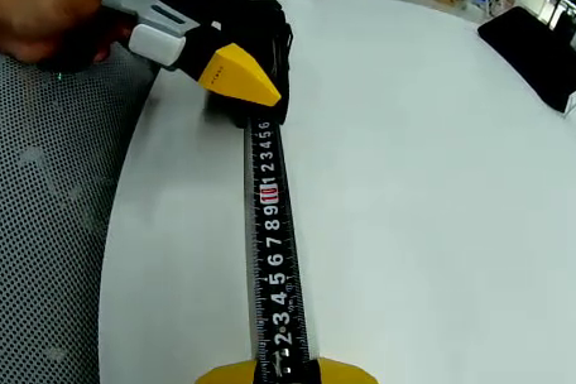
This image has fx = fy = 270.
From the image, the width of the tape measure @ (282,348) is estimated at 1 in.
